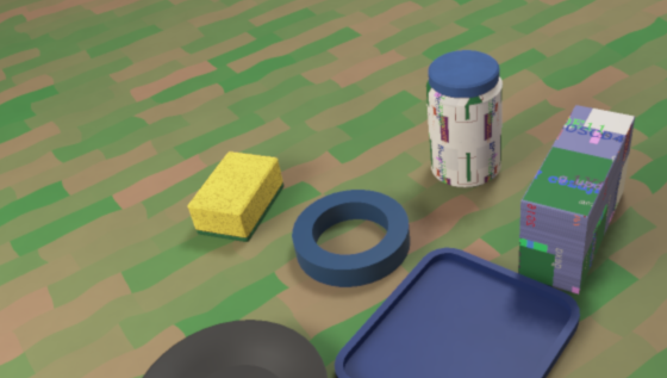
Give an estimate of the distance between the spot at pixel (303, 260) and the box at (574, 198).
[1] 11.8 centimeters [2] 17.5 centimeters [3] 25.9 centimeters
[3] 25.9 centimeters
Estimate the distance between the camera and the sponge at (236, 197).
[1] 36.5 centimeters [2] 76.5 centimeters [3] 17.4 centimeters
[2] 76.5 centimeters
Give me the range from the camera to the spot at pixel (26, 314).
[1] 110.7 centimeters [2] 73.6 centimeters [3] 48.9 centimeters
[2] 73.6 centimeters
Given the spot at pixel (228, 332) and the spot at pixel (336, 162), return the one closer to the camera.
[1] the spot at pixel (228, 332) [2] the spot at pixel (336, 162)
[1] the spot at pixel (228, 332)
